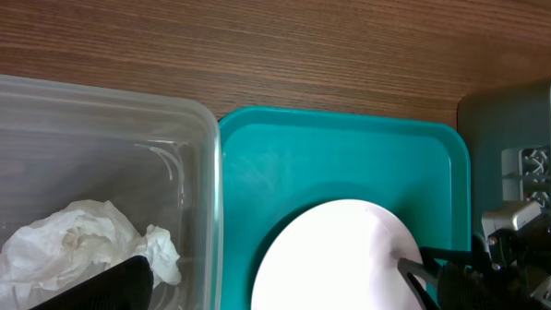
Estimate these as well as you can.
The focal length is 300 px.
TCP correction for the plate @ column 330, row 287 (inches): right by 1.4; down by 6.7
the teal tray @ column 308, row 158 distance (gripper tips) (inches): 8.4
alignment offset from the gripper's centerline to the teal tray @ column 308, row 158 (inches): right by 0.5; down by 2.1
